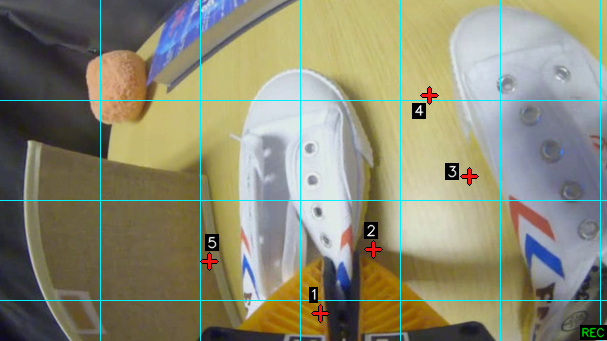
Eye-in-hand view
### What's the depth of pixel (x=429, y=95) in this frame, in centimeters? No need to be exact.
16 centimetres.

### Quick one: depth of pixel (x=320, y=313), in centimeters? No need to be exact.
9 centimetres.

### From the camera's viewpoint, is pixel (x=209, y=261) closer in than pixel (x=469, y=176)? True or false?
False.

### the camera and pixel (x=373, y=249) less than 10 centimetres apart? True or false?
False.

